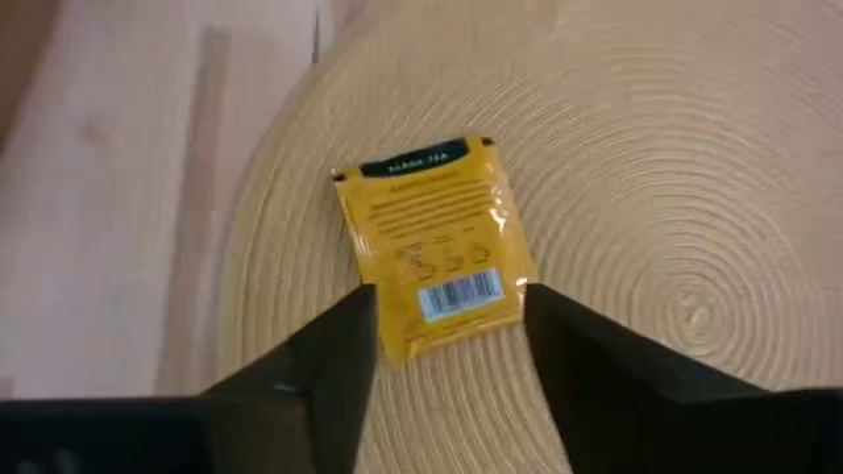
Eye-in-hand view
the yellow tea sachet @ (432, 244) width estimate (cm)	6.6
